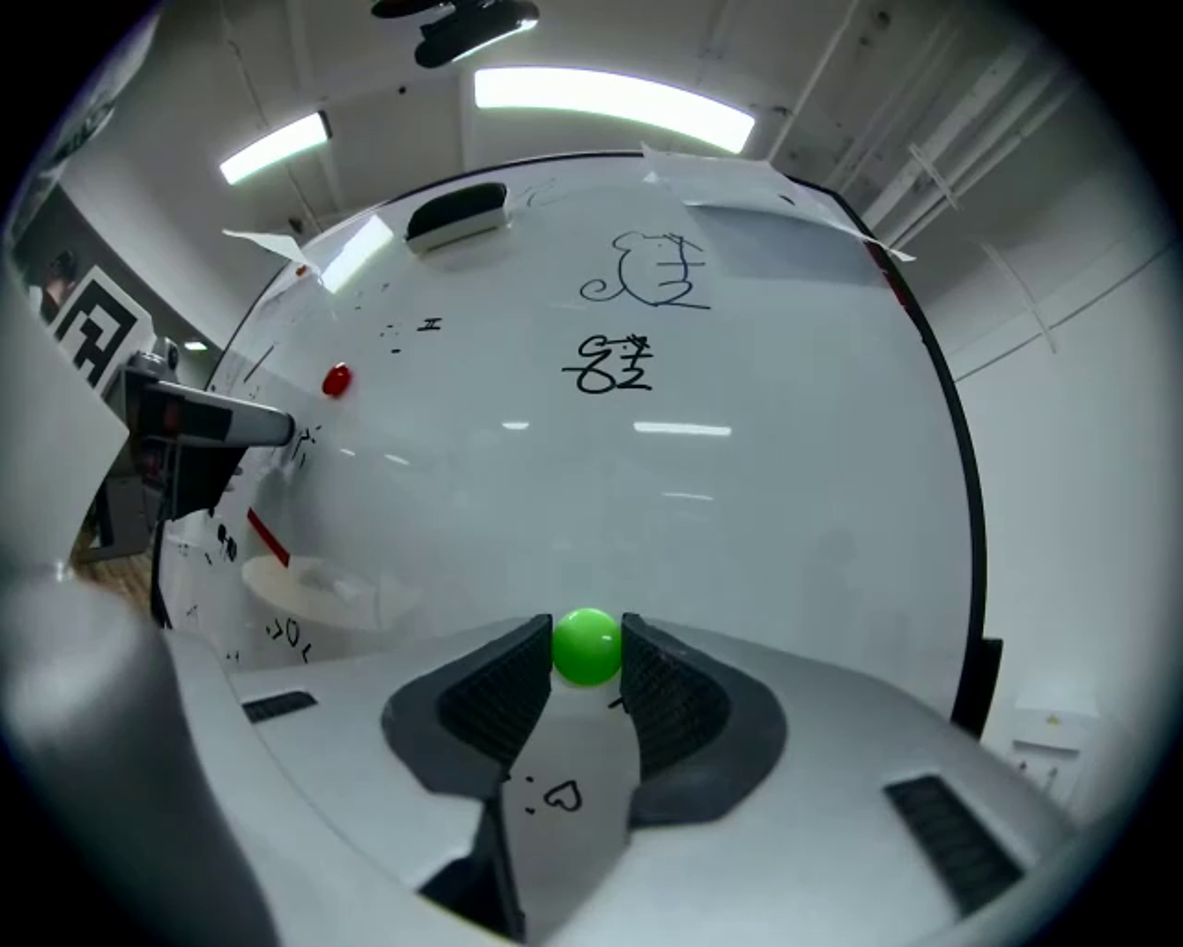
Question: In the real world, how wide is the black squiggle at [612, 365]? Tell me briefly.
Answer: The black squiggle at [612, 365]: about 0.043 m.

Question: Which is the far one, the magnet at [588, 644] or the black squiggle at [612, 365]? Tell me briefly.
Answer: Probably the black squiggle.

